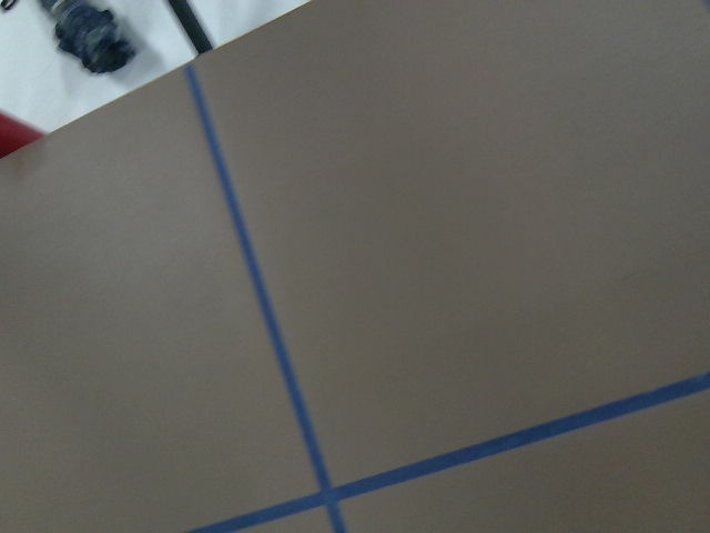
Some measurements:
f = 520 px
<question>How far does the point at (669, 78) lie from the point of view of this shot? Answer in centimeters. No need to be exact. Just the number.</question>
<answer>37</answer>
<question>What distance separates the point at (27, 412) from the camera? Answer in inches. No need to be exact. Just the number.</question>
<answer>18</answer>
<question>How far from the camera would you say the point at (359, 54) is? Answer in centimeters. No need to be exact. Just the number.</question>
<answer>44</answer>
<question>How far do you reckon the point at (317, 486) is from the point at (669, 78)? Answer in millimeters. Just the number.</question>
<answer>393</answer>
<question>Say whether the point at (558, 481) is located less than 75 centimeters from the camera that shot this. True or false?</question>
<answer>True.</answer>
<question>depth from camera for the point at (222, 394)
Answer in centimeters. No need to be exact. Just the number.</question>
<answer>42</answer>
